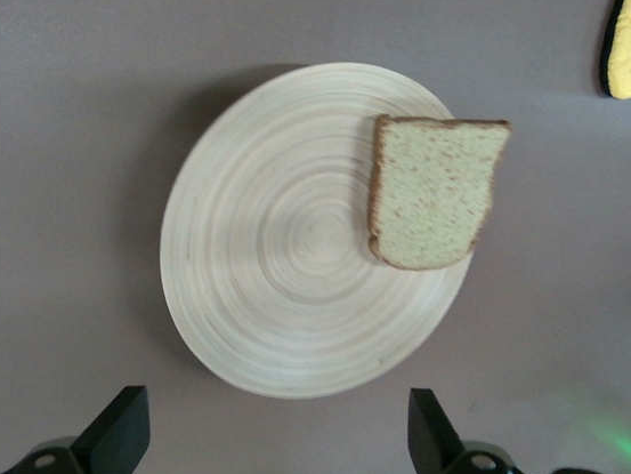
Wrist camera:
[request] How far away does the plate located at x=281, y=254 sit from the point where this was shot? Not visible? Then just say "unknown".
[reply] The camera is 39.9 centimetres from the plate located at x=281, y=254.
